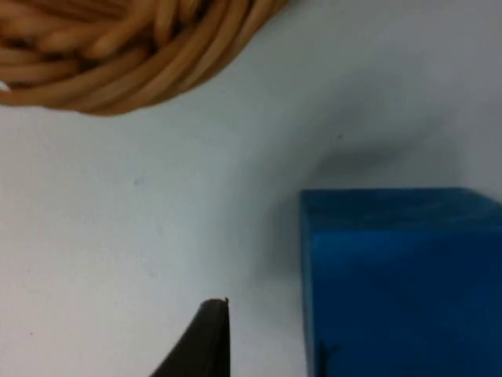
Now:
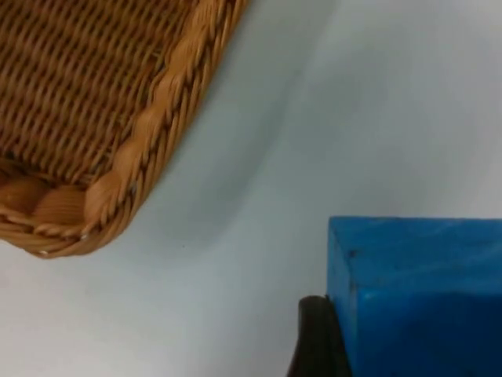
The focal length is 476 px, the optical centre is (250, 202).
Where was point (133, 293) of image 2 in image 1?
[222, 208]
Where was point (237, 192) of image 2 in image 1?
[499, 40]
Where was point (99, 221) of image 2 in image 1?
[148, 23]
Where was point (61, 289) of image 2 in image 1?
[89, 166]
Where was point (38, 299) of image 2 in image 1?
[46, 175]
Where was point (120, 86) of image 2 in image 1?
out of view
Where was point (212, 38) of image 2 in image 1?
out of view
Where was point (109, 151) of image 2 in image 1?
out of view
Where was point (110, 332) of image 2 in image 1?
[167, 269]
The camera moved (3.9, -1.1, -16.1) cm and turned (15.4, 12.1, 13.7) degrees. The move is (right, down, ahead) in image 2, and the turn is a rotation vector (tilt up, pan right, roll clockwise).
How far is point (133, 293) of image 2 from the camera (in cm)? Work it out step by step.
In image 1: (222, 208)
Lens distortion: small
With the camera's turn undone = (222, 208) rotated by (-15.4, -12.1, -13.7) degrees = (134, 361)
Disparity in y = 361 − 293 = 68 px
Pixels from centre = 361 − 202 = 159 px
Depth = (focal length × move down − pixels from centre × move ahead) / disparity = (476 × (-1.1) − 159 × (-16.1)) / 68 = (-523.6 − (-2559.9)) / 68 = 2036.3 / 68 = 29.9 cm
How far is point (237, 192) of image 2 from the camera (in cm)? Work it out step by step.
In image 1: (499, 40)
Lens distortion: small
With the camera's turn undone = (499, 40) rotated by (-15.4, -12.1, -13.7) degrees = (348, 144)
Disparity in x = 348 − 237 = 111 px
Pixels from centre = 348 − 250 = 98 px
Depth = (focal length × move right − pixels from centre × move ahead) / disparity = (476 × 3.9 − 98 × (-16.1)) / 111 = (1856.4 − (-1577.8)) / 111 = 3434.2 / 111 = 30.9 cm
